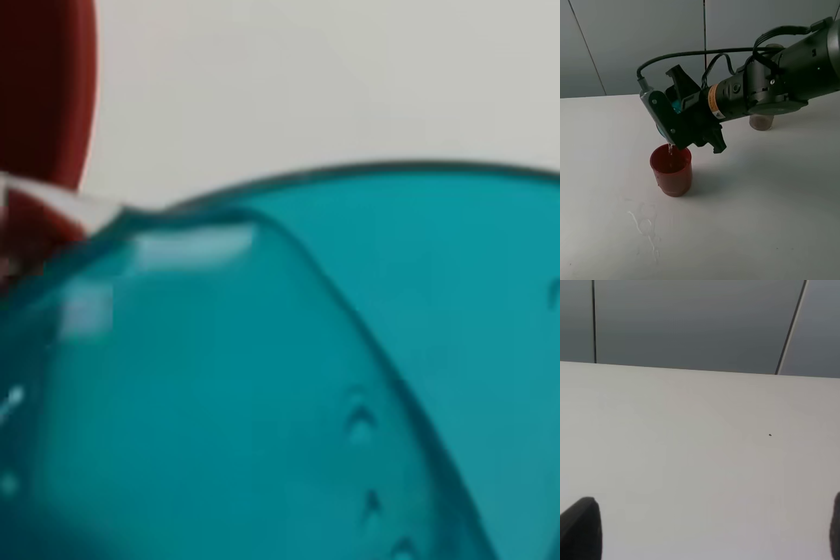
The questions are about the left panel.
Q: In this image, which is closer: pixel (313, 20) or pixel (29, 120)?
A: Pixel (29, 120)
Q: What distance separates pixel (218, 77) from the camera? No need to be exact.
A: 272mm
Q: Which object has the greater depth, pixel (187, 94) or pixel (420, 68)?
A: Pixel (420, 68)
